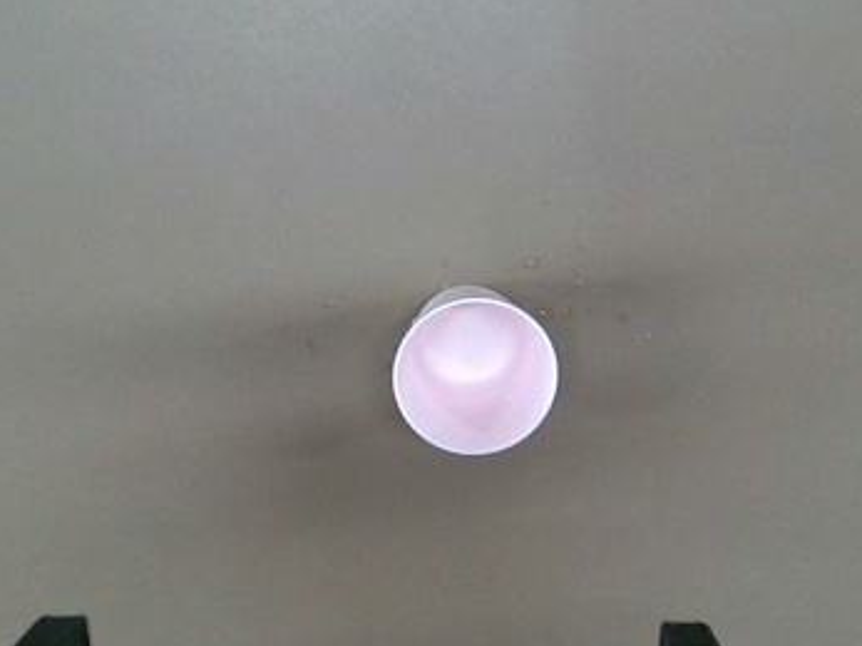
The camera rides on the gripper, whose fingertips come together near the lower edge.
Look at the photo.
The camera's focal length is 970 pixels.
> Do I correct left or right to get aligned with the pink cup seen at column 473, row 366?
Right
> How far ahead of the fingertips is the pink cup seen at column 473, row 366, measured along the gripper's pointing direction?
36.5 centimeters
